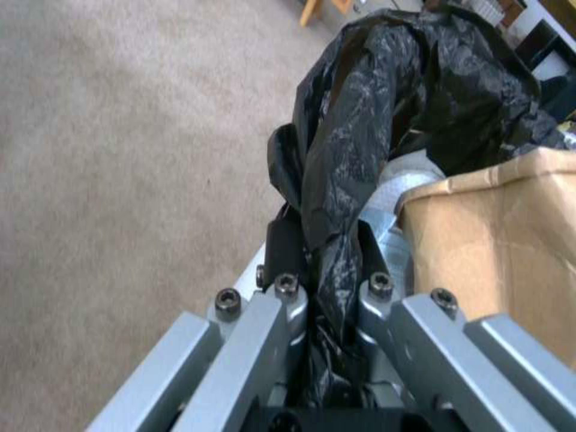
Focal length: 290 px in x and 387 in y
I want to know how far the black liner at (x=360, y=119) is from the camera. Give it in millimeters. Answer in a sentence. Along the camera's viewing axis, the black liner at (x=360, y=119) is 96 millimeters out.
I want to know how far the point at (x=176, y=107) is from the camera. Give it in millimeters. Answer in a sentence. Along the camera's viewing axis, the point at (x=176, y=107) is 735 millimeters out.
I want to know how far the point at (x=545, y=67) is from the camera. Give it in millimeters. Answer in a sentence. Along the camera's viewing axis, the point at (x=545, y=67) is 2890 millimeters out.
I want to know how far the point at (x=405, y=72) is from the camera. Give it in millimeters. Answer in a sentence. Along the camera's viewing axis, the point at (x=405, y=72) is 130 millimeters out.
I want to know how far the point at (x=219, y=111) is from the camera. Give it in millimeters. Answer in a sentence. Along the camera's viewing axis, the point at (x=219, y=111) is 806 millimeters out.
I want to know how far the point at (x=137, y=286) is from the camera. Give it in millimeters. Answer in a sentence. Along the camera's viewing axis, the point at (x=137, y=286) is 510 millimeters out.
